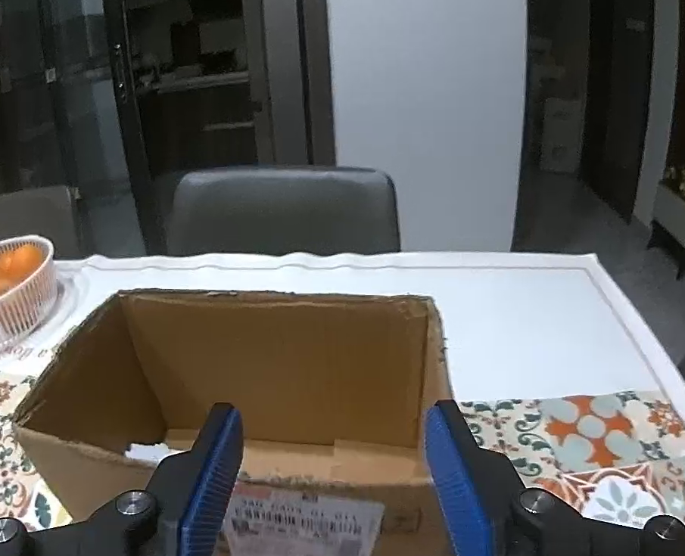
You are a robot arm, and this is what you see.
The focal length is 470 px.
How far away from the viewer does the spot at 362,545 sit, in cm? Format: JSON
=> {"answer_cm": 19.5}
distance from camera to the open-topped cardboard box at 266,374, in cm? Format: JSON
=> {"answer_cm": 33.4}
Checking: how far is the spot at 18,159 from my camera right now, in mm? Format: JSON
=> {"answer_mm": 1632}
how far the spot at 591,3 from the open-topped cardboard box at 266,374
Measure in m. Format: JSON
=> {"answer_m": 3.525}
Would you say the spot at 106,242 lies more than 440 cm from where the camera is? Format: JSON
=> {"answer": false}
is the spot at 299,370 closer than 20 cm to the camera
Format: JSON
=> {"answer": false}
